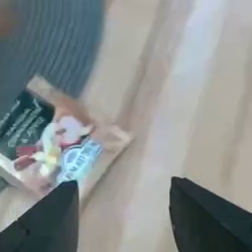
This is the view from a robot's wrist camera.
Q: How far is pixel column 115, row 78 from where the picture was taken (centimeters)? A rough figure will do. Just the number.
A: 23
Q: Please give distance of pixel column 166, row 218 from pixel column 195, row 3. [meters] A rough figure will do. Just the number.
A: 0.16
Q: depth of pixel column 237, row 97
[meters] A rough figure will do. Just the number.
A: 0.22
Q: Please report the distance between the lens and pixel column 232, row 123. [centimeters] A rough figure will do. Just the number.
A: 22
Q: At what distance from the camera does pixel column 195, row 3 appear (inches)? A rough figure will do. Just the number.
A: 10
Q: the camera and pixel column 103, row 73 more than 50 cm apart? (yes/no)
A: No.
